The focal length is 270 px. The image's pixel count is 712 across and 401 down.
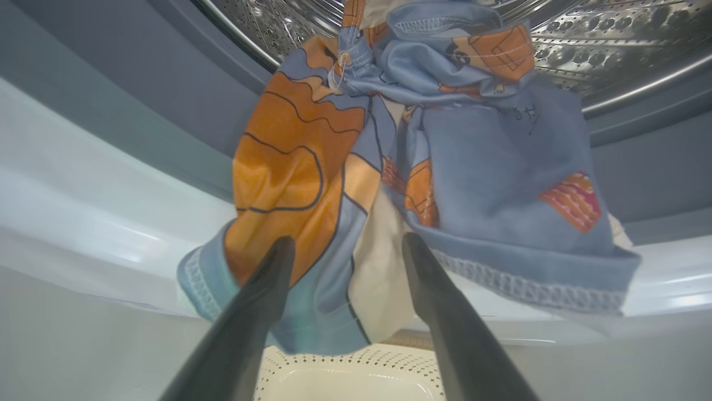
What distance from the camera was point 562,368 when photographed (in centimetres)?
39.5

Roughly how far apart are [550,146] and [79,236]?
0.760 feet

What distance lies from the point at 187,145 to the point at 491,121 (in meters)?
0.127

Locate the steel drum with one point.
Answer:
(612, 44)

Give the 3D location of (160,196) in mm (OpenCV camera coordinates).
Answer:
(-94, 2, 132)

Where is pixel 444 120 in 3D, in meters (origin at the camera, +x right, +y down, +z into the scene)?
(0.039, -0.030, 0.115)

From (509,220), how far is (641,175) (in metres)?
0.087

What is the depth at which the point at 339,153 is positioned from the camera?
0.349ft

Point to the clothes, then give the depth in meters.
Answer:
[489,183], 0.092 meters

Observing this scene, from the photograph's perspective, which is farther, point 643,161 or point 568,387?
point 568,387

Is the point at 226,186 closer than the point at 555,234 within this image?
No

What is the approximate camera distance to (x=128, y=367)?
1.144ft

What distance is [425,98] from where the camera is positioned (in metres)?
0.133

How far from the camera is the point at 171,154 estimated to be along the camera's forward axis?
113 millimetres

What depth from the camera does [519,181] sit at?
9.2 centimetres

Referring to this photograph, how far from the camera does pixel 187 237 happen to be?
15.8 centimetres

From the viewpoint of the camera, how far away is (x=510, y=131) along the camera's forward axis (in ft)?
0.361

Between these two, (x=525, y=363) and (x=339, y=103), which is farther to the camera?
(x=525, y=363)

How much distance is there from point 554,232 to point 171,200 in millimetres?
157
